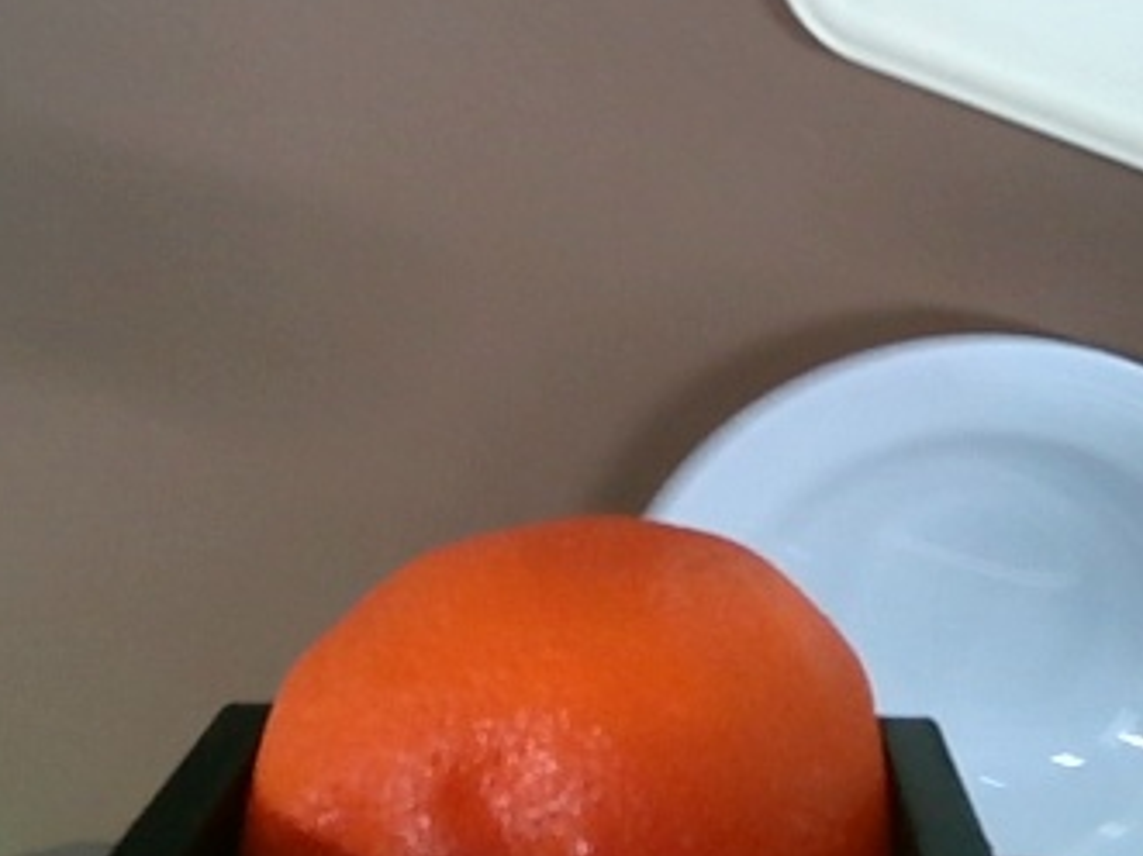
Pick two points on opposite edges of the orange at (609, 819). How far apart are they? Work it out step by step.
Real size ≈ 6.5 cm
Endpoints: (250, 819), (885, 819)
Size in pixels = 885 − 250 = 635 px
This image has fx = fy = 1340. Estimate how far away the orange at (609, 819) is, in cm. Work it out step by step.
Depth = focal length × real size ÷ size in pixels = 1340 × 6.5 ÷ 635 = 13.7 cm
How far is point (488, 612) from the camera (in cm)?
14.1
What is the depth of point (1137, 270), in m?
0.400
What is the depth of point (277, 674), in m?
0.456
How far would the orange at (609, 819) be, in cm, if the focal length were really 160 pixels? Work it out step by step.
Depth = focal length × real size ÷ size in pixels = 160 × 6.5 ÷ 635 = 1.6 cm
